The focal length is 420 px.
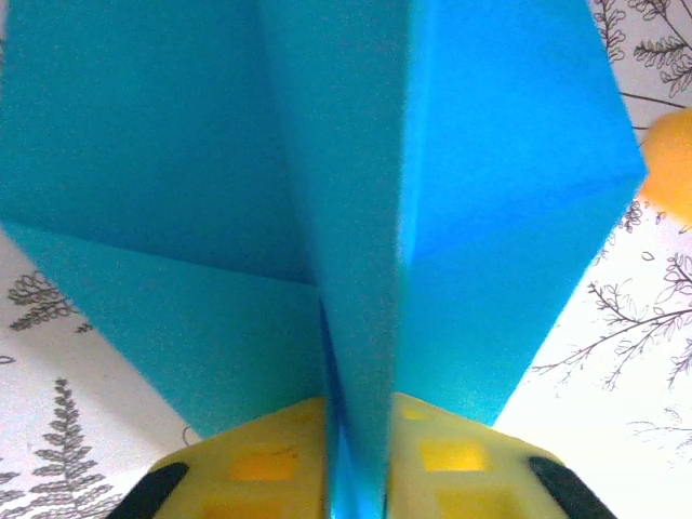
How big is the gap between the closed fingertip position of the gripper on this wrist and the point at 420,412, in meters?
0.019

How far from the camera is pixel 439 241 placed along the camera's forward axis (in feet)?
0.325

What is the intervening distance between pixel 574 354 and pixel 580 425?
2.8 cm

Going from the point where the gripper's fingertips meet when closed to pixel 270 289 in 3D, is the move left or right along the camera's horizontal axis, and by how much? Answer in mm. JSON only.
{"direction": "left", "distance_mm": 18}

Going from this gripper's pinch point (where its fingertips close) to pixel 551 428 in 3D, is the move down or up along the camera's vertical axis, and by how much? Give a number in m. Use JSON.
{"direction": "down", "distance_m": 0.019}

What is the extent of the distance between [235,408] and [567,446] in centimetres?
11.0

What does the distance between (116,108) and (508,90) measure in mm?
80

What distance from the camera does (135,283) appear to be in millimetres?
80

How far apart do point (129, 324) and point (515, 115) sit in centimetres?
9.4

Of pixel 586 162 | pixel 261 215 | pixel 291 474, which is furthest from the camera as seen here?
pixel 586 162

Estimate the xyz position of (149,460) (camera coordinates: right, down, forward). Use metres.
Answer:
(-0.044, 0.044, 0.092)

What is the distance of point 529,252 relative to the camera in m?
0.109

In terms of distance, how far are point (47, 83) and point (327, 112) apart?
1.81 inches

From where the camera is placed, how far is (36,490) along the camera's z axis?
0.281 ft

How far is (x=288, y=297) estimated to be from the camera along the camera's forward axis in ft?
0.286

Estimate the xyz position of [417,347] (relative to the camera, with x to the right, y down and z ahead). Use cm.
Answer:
(1.7, 2.2, 10.4)

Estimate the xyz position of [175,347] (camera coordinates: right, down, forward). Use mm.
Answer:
(-35, 18, 84)

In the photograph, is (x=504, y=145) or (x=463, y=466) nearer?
(x=463, y=466)

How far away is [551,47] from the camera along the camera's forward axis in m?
0.094

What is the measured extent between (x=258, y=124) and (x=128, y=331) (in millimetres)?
47

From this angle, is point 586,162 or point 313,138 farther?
point 586,162

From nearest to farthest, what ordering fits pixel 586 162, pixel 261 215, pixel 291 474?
1. pixel 291 474
2. pixel 261 215
3. pixel 586 162

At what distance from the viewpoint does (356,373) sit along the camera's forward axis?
0.076 meters

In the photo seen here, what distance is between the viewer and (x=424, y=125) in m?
0.090

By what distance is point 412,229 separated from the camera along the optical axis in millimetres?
96

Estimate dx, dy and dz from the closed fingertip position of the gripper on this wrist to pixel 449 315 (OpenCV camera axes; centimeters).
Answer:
(2.3, -2.1, 1.1)
